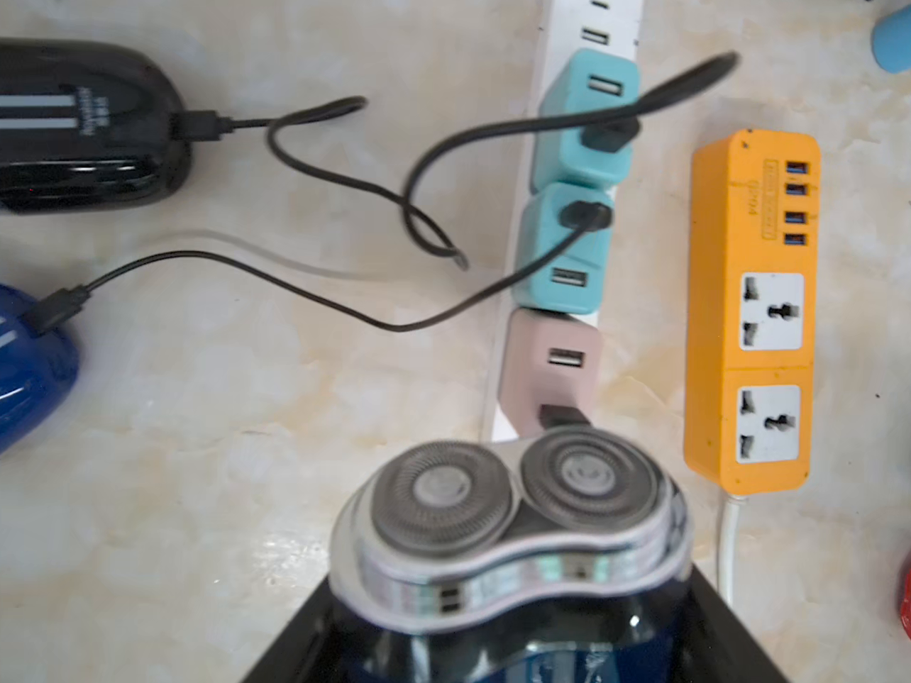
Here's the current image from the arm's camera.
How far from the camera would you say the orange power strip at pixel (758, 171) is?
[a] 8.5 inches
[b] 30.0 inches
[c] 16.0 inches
[a]
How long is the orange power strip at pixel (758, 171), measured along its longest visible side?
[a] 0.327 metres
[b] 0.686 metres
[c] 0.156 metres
[c]
